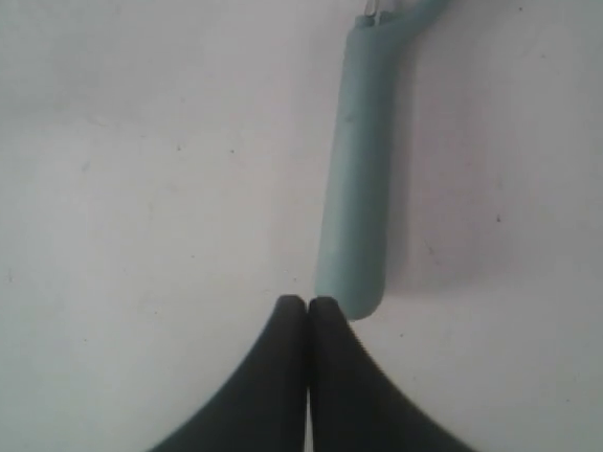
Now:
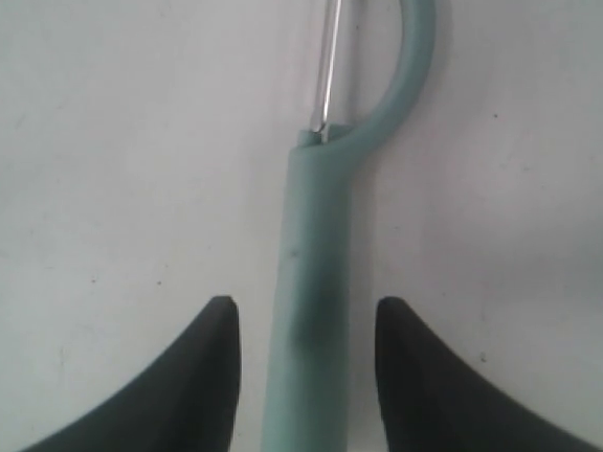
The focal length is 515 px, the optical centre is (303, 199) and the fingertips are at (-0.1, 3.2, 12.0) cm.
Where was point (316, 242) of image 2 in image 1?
[368, 109]
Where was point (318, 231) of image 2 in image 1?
[370, 100]
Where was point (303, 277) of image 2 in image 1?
[356, 138]
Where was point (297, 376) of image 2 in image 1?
[352, 208]
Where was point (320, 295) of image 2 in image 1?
[371, 150]
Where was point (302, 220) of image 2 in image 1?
[357, 90]
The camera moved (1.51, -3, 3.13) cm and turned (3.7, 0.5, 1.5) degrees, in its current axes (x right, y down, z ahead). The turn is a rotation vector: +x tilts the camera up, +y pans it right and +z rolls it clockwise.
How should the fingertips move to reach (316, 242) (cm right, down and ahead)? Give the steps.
Same point in image 1: (368, 109)
Lens distortion: small
Corrected for the turn = (368, 109) rotated by (-3.7, -0.5, -1.5) degrees = (361, 141)
Disparity in y = 141 - 242 = -101 px
Pixels from centre = 141 - 199 = -58 px
Depth = (focal length · move down - pixels from centre · move ahead) / disparity = (515 · (-3) - (-58) · 3.13) / (-101) = (-1545 - (-181.54)) / (-101) = -1363.46 / (-101) = 13.5 cm
Right of the camera = (x - centre x) · depth / focal length = (316 - 303) · 13.5 / 515 = 0.3 cm
Down from the camera = (y - centre y) · depth / focal length = (242 - 199) · 13.5 / 515 = 1.1 cm
Offset = (right, down, depth) - fingertips = (0.3, 1.1, 13.5) - (-0.1, 3.2, 12.0) = (0.4, -2.1, 1.5) cm
Between the fingers? no
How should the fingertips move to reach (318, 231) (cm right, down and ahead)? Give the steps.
Same point in image 1: (370, 100)
Lens distortion: small
Corrected for the turn = (370, 100) rotated by (-3.7, -0.5, -1.5) degrees = (363, 133)
Disparity in y = 133 - 231 = -98 px
Pixels from centre = 133 - 199 = -66 px
Depth = (focal length · move down - pixels from centre · move ahead) / disparity = (515 · (-3) - (-66) · 3.13) / (-98) = (-1545 - (-206.58)) / (-98) = -1338.42 / (-98) = 13.7 cm
Right of the camera = (x - centre x) · depth / focal length = (318 - 303) · 13.7 / 515 = 0.4 cm
Down from the camera = (y - centre y) · depth / focal length = (231 - 199) · 13.7 / 515 = 0.9 cm
Offset = (right, down, depth) - fingertips = (0.4, 0.9, 13.7) - (-0.1, 3.2, 12.0) = (0.5, -2.3, 1.7) cm
Between the fingers? no
